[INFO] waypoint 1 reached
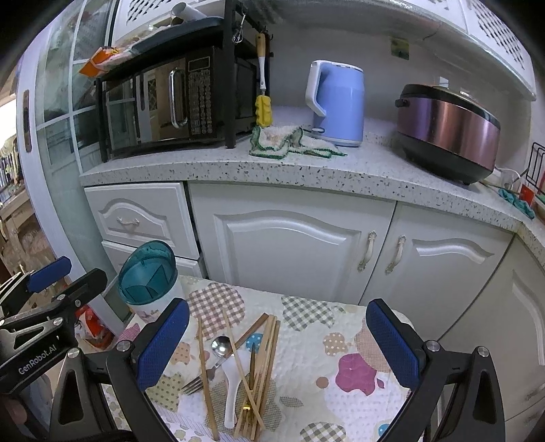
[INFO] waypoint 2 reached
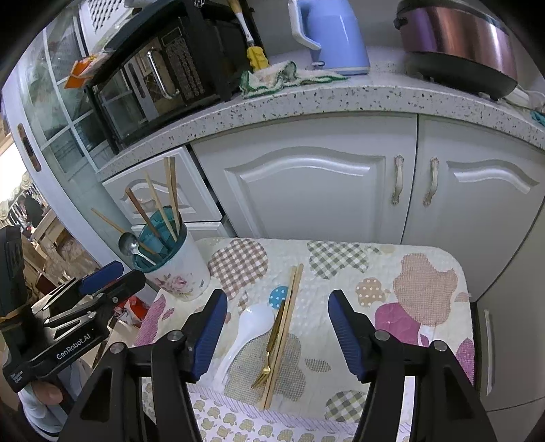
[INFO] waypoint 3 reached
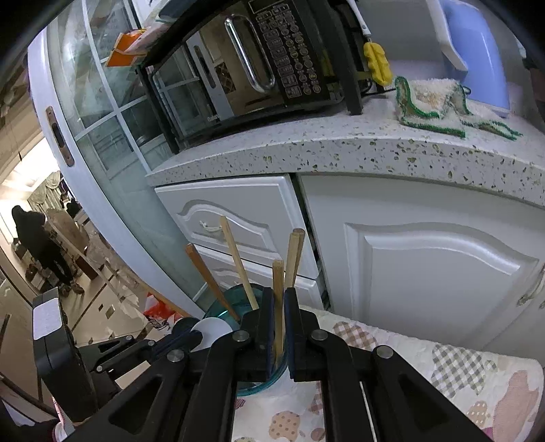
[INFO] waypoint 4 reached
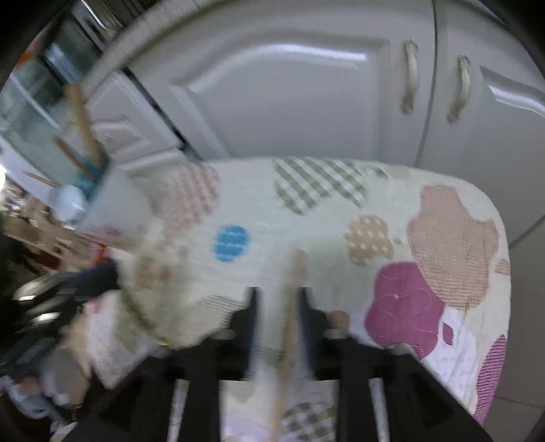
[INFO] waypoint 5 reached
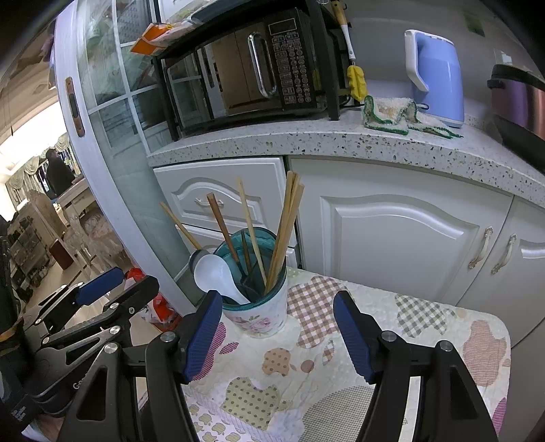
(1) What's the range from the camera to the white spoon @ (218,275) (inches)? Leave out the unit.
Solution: 11.2
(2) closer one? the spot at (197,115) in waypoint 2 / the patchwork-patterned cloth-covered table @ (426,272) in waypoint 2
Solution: patchwork-patterned cloth-covered table @ (426,272) in waypoint 2
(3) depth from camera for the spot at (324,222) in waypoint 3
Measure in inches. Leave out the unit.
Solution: 12.1
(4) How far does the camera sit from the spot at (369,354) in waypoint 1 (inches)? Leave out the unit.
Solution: 12.3
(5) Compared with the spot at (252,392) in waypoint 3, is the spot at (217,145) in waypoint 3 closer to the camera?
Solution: no
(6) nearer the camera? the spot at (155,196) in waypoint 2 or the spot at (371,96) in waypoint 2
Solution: spot at (371,96) in waypoint 2
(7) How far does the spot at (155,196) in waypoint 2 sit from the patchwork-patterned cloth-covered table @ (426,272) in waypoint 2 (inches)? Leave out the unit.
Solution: 19.2
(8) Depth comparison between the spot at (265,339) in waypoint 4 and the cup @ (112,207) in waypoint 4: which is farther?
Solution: cup @ (112,207) in waypoint 4
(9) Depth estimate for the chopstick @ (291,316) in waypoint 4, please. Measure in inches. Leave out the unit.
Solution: 6.8
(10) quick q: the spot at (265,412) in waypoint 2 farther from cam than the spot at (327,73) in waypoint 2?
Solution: no
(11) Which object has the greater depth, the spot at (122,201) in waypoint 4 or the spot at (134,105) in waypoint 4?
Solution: spot at (134,105) in waypoint 4
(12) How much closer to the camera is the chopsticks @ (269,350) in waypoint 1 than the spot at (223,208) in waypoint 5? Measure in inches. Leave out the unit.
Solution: 7.6
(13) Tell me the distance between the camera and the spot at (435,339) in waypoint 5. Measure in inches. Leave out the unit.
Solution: 9.5
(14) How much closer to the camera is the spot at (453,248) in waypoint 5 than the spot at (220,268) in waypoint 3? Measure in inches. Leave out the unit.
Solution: 12.6
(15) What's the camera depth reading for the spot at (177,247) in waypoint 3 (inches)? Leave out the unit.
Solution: 27.3
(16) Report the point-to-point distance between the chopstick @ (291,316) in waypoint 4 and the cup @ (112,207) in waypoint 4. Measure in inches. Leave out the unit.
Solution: 9.7
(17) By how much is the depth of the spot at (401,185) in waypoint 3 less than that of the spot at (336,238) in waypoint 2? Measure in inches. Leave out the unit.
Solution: 12.0
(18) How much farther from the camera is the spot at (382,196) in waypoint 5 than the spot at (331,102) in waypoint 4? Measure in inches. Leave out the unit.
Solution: 3.5
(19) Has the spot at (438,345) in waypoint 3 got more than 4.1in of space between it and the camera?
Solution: yes
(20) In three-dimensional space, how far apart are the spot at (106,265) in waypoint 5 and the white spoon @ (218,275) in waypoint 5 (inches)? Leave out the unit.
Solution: 63.1
